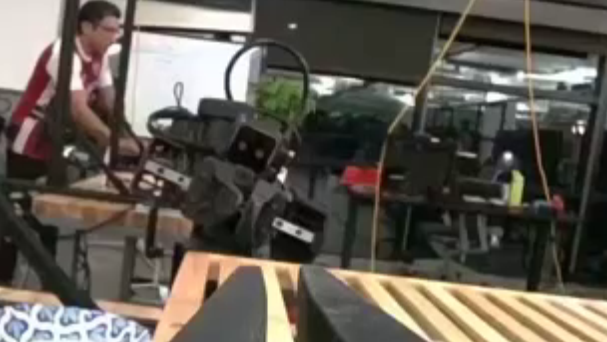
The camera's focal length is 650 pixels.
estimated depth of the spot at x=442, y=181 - 192.4 in
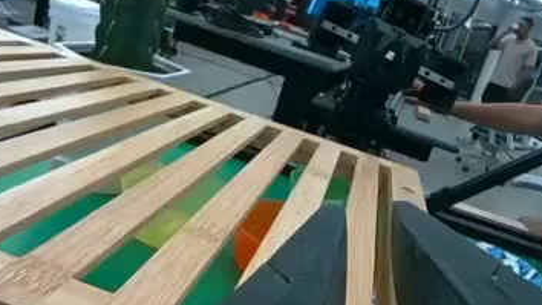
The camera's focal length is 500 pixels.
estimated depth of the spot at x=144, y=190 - 7.7 in
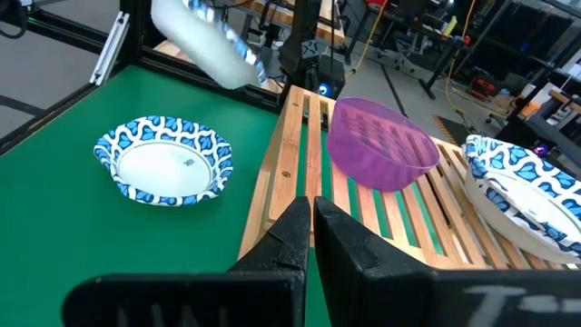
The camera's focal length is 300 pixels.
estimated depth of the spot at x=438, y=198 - 13.0 in
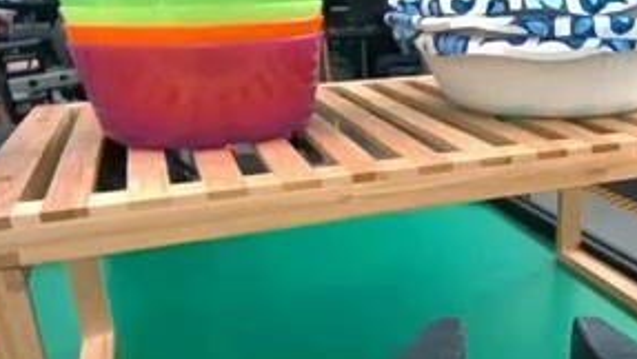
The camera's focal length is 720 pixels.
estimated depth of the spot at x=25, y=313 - 10.8 in
